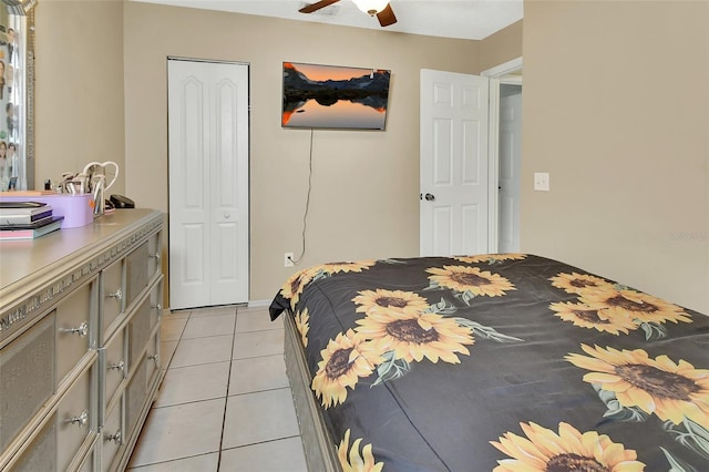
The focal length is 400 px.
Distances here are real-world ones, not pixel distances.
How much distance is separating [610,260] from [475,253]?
5.83ft

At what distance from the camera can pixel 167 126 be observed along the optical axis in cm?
320

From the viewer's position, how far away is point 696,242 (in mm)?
1738

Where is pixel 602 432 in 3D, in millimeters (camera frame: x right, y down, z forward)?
(423, 336, 690)

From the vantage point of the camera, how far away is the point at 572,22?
231 centimetres

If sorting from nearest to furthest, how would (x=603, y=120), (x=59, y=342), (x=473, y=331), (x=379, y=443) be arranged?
(x=379, y=443) → (x=59, y=342) → (x=473, y=331) → (x=603, y=120)

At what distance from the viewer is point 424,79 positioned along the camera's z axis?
3602 mm

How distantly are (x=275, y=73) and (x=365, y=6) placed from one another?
1.29 m

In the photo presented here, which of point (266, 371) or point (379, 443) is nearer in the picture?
point (379, 443)

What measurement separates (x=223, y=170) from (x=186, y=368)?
163 cm

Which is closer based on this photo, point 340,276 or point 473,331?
point 473,331

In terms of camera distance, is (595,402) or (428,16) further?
(428,16)

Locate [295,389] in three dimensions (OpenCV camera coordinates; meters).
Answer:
(-0.25, 0.66, 1.73)

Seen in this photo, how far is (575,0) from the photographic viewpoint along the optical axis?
7.46 feet

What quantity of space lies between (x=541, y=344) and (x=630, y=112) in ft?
5.17

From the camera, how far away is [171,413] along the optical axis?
191 centimetres

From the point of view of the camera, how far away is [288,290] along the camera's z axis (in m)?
1.89

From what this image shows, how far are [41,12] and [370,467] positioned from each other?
2256mm

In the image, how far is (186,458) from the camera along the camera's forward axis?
1623 millimetres

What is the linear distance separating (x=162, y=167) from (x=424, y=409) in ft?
10.1

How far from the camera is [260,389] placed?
7.04 ft

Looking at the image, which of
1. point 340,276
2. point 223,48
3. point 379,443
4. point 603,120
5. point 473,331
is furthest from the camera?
point 223,48

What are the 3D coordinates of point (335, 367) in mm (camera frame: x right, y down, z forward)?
(-49, 332, 1022)
